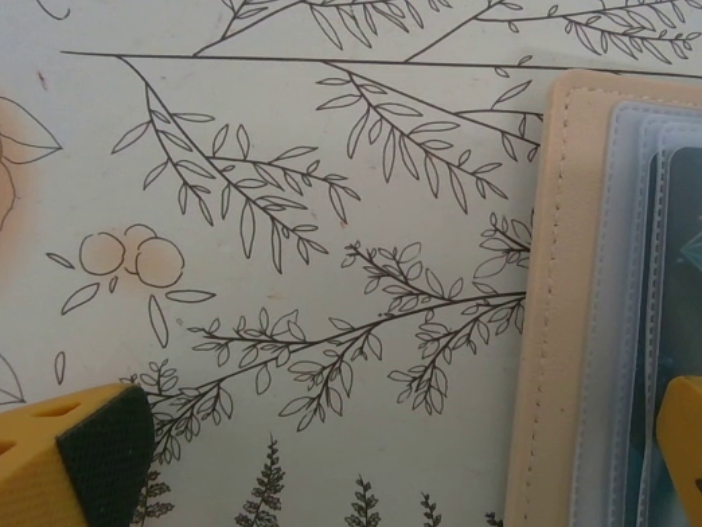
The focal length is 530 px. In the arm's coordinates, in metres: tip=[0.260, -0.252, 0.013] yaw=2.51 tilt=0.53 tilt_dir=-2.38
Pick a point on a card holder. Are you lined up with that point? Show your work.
Card holder: at (566, 485)
Where the gripper would land: (399, 397)
Error right in the image ≈ 0.032 m
Error up in the image ≈ -0.018 m
Image right, in the arm's axes = (cos(yaw), sin(yaw)) = (cos(2.51), sin(2.51)) = (-0.807, 0.590)
Image up, in the arm's axes = (-sin(yaw), cos(yaw)) = (-0.590, -0.807)
Move = error right * image right + error up * image up = 0.032 * (-0.807, 0.590) + (-0.018) * (-0.590, -0.807) = (-0.015, 0.033) m
New position = tip + move = (0.260, -0.252) + (-0.015, 0.033) = (0.245, -0.219) m
Distance to move = sqrt((-0.015)^2 + 0.033^2) = 0.036 m
Lined up (within 0.02 m)? 0.036 >= 0.02, so no
